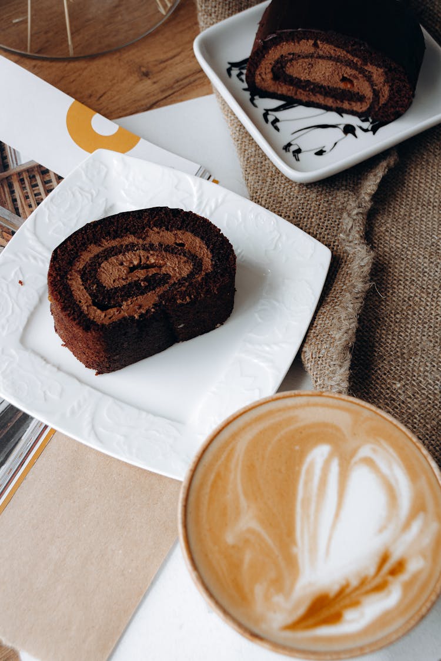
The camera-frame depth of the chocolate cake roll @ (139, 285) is 403 millimetres.
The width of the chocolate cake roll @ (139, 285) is 87 millimetres.
